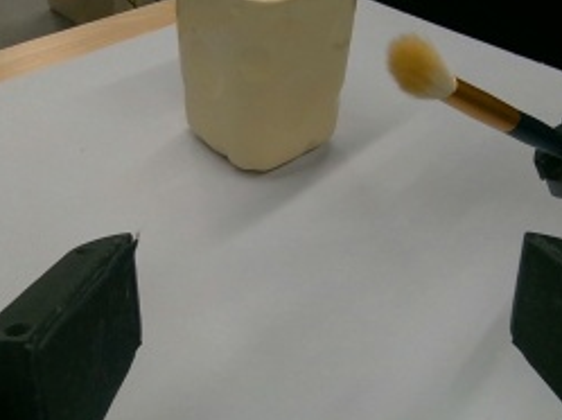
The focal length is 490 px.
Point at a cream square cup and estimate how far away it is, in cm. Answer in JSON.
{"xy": [262, 12], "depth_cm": 22.9}
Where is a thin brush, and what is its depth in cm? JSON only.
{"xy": [423, 75], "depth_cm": 10.8}
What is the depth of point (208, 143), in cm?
31.2
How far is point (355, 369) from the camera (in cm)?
21.7
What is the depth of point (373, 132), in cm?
34.7
